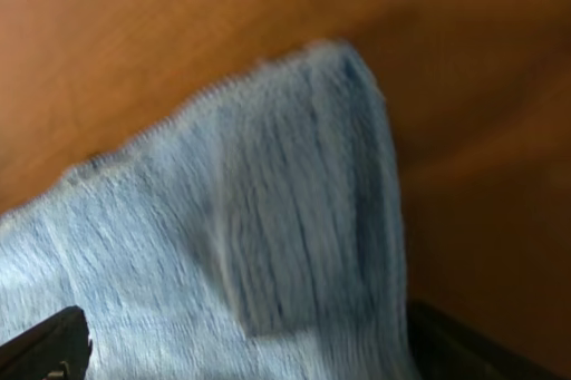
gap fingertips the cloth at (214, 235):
3.4cm
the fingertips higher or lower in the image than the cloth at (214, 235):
lower
